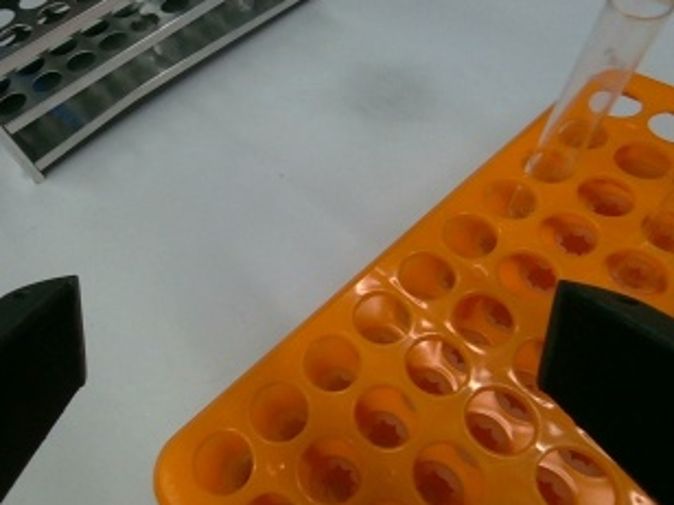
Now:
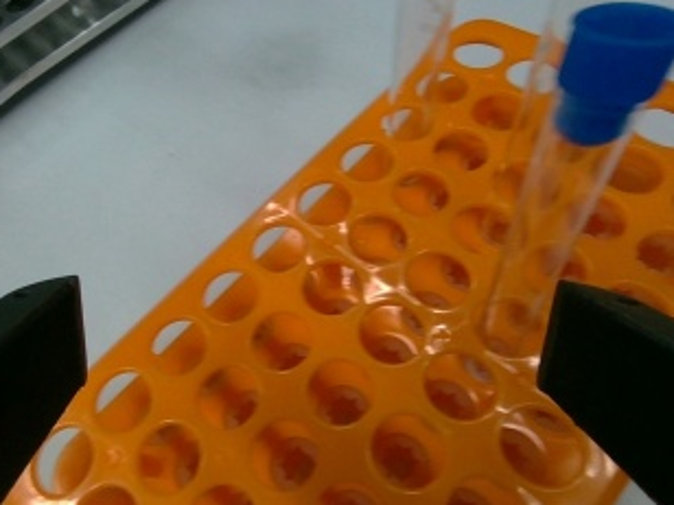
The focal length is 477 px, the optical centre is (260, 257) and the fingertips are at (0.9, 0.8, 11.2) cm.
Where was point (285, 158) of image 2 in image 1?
[396, 188]
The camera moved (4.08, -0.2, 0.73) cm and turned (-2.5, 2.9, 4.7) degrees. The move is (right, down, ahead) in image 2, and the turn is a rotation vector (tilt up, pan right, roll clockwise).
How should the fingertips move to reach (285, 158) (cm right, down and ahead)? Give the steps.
In image 1: (396, 188)
Lens distortion: small
With the camera's turn undone = (396, 188) rotated by (2.5, -2.9, -4.7) degrees = (364, 158)
Parallax in x = 364 - 285 = 79 px
Pixels from centre = 364 - 260 = 104 px
Depth = (focal length × move right - pixels from centre × move ahead) / parallax = (477 × 4.08 - 104 × 0.73) / 79 = (1946.16 - 75.92) / 79 = 1870.24 / 79 = 23.7 cm
Right of the camera = (x - centre x) × depth / focal length = (285 - 260) × 23.7 / 477 = 1.2 cm
Down from the camera = (y - centre y) × depth / focal length = (158 - 257) × 23.7 / 477 = -4.9 cm
Offset = (right, down, depth) - fingertips = (1.2, -4.9, 23.7) - (0.9, 0.8, 11.2) = (0.3, -5.7, 12.5) cm
Between the fingers? no
